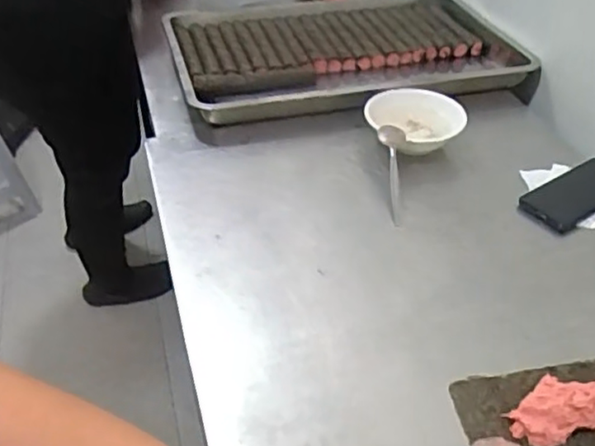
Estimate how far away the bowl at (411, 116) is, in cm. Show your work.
Opposite edges: (365, 119), (467, 119)
True span ≈ 15.0 cm
Apparent span = 467 - 365 = 102 px
Focal length ≈ 640 px
Distance from the camera = focal length · true span / apparent span = 640 · 15.0 / 102 = 94.1 cm
